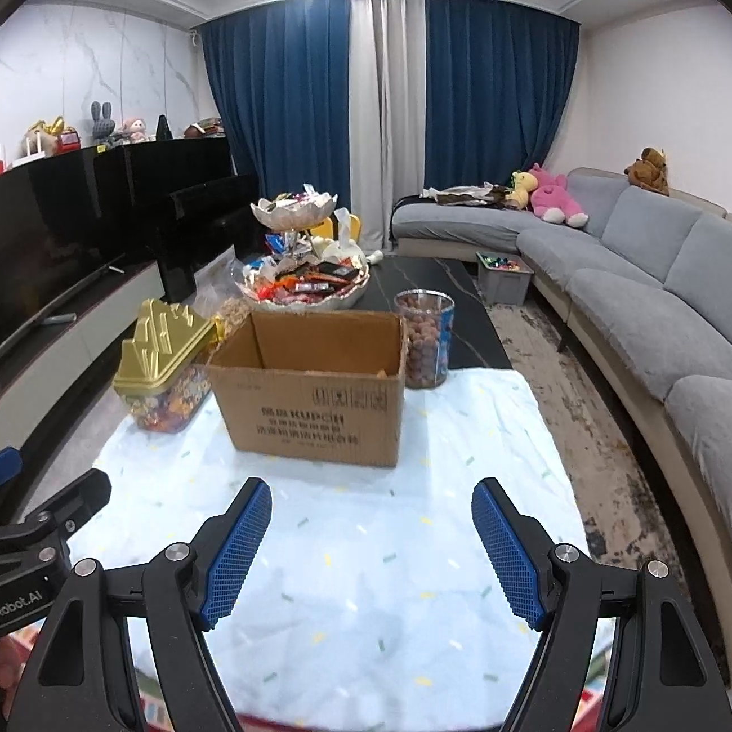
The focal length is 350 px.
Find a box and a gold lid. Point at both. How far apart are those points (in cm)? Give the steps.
Box: at (302, 384), depth ≈ 37.1 cm
Gold lid: at (170, 334), depth ≈ 48.7 cm
Offset in the image plane ≈ 26.1 cm
Depth offset = 48.7 - 37.1 = 11.6 cm
Total distance = √(offset in the image plane² + depth offset²) = √(26.1² + 11.6²) = 28.6 cm
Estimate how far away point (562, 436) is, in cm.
100.1
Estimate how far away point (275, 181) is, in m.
2.301
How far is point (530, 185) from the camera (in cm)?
204.8
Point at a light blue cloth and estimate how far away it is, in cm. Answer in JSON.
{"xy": [371, 614], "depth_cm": 29.4}
